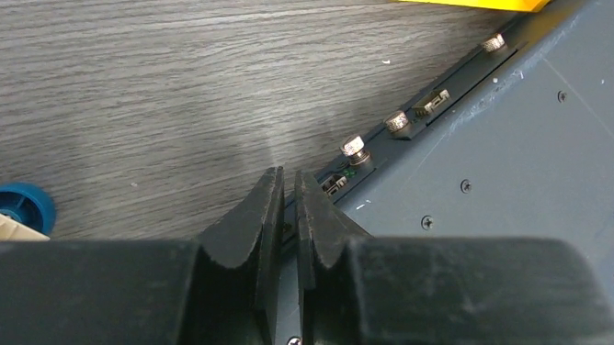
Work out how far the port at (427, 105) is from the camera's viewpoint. The port at (427, 105) sits about 17.1cm away.
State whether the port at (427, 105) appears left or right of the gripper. Right!
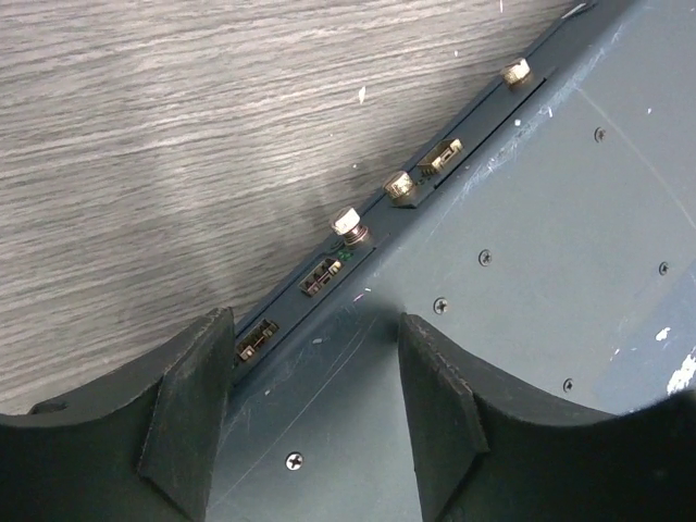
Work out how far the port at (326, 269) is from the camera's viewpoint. The port at (326, 269) sits about 16.4cm away.
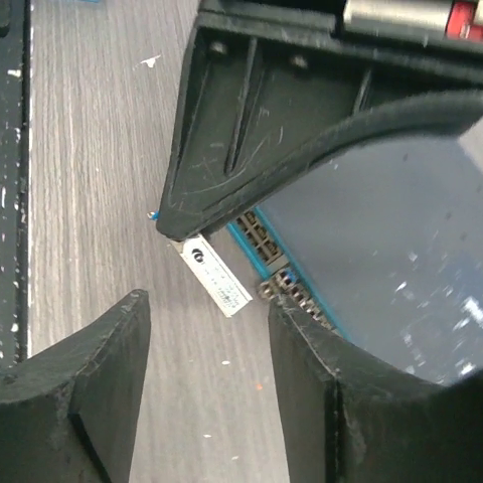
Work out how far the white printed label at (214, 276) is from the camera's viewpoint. The white printed label at (214, 276) sits about 17.5cm away.
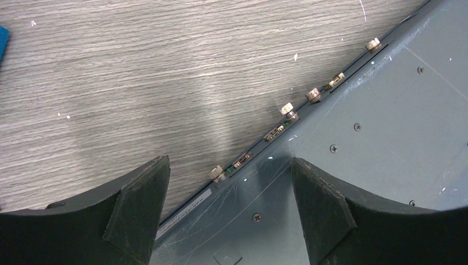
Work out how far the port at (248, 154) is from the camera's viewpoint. The port at (248, 154) sits about 16.7cm away.
